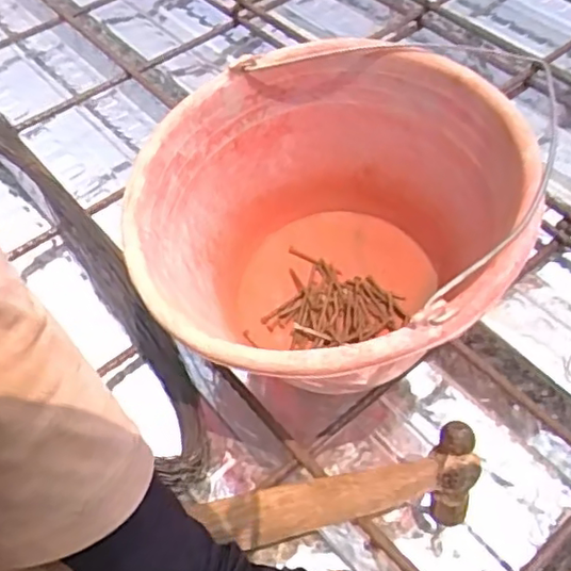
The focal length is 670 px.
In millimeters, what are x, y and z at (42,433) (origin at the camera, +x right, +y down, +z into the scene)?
(-102, 62, 281)

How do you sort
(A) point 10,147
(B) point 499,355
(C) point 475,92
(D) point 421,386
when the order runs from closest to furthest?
(C) point 475,92
(B) point 499,355
(D) point 421,386
(A) point 10,147

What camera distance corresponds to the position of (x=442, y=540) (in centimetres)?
49.8

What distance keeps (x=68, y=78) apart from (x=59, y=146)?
153 millimetres

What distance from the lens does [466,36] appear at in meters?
0.782

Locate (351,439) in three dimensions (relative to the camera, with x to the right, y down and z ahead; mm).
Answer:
(52, 122, 540)

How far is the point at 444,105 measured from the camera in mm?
457

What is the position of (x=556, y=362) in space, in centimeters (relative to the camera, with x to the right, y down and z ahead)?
(20.4, 5.8, 51.7)

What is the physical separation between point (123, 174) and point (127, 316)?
0.895ft

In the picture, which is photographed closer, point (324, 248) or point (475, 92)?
point (475, 92)

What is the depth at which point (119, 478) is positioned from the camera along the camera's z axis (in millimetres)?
305

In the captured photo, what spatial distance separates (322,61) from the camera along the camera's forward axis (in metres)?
0.459

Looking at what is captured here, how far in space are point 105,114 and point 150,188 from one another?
1.434ft

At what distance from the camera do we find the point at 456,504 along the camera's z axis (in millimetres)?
450

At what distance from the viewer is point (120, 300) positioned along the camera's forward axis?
542 millimetres

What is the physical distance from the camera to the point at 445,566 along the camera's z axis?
49.6 cm

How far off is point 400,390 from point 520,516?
129 millimetres

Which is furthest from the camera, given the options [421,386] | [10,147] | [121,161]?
[121,161]

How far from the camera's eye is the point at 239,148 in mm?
500

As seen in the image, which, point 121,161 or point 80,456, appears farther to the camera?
point 121,161

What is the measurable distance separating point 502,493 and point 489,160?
0.263 metres

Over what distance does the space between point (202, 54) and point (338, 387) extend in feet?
1.679

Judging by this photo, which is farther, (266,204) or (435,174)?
(266,204)
